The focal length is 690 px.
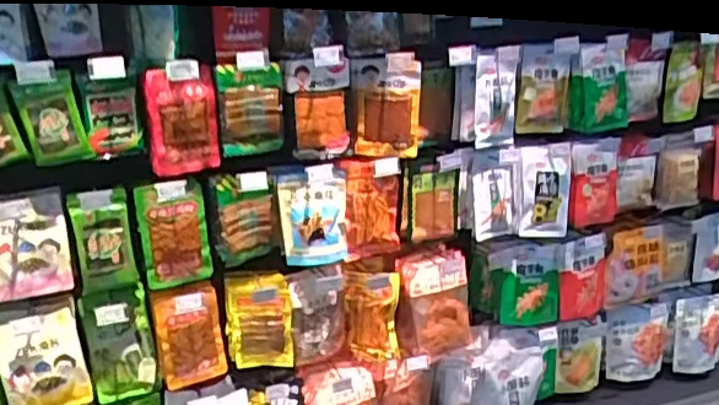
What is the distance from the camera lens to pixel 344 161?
6.529 ft

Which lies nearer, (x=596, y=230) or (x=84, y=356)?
(x=84, y=356)

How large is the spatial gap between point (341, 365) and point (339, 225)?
1.484ft

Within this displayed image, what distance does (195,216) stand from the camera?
1830mm

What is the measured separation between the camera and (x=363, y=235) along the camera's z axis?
2.102 metres

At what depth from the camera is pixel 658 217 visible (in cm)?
226.9

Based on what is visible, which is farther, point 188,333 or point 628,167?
point 628,167

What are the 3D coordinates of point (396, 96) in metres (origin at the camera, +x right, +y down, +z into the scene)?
(0.108, -0.307, 1.997)

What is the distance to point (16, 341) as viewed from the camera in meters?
1.712

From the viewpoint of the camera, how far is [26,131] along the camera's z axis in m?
1.657

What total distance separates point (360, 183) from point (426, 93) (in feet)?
1.442

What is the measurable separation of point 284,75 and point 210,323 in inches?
27.88

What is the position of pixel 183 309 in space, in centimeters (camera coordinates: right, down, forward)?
(-46.7, 28.5, 183.0)

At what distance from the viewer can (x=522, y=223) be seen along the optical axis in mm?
2060

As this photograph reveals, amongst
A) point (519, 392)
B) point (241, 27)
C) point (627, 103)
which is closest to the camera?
point (241, 27)

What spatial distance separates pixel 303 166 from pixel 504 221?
0.675 metres

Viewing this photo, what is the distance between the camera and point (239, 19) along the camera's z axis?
5.488ft

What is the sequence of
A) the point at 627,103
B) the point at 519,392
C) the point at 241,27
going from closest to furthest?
1. the point at 241,27
2. the point at 627,103
3. the point at 519,392

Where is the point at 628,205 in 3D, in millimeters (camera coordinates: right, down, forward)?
(868, 10, 2225)

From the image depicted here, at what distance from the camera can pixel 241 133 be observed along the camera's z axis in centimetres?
184.4

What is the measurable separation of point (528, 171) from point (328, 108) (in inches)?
25.32

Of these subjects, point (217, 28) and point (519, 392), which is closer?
point (217, 28)

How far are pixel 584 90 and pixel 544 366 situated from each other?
923 mm
